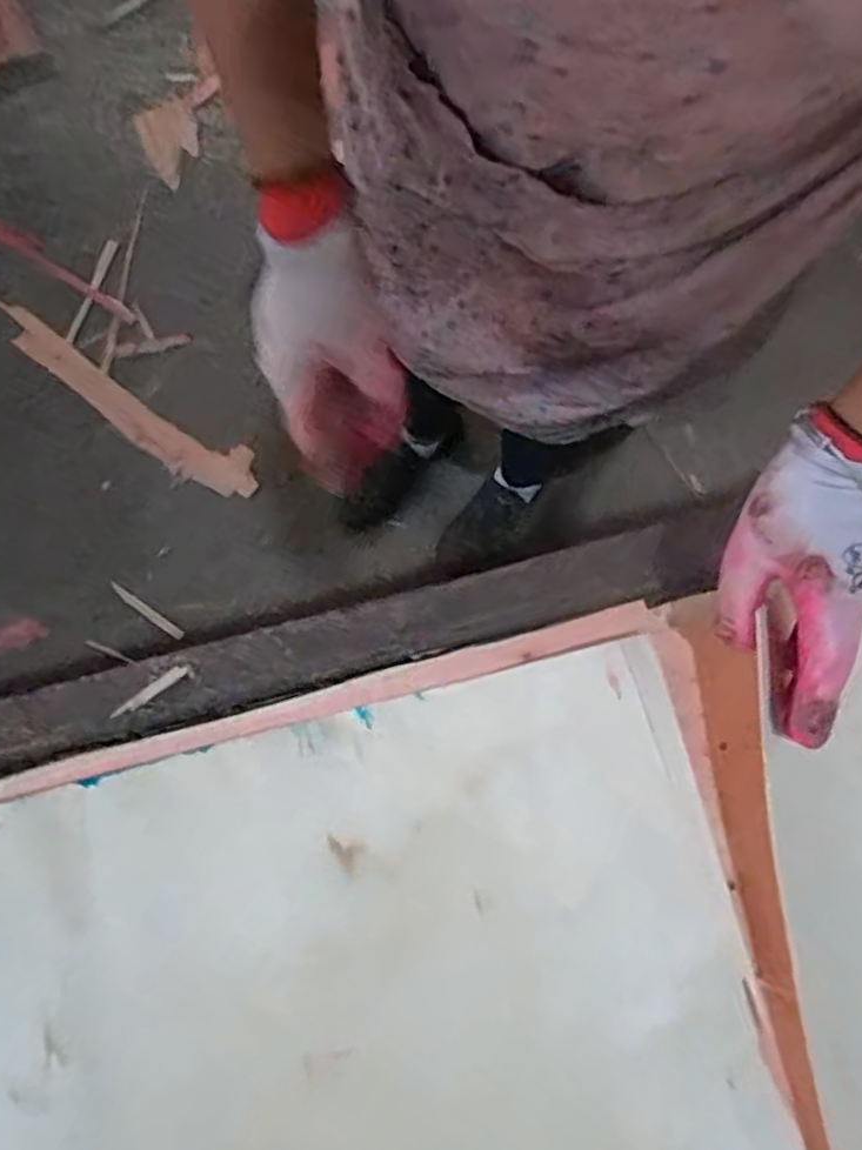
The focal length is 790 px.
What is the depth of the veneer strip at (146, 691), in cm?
61.3
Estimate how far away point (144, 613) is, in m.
1.314
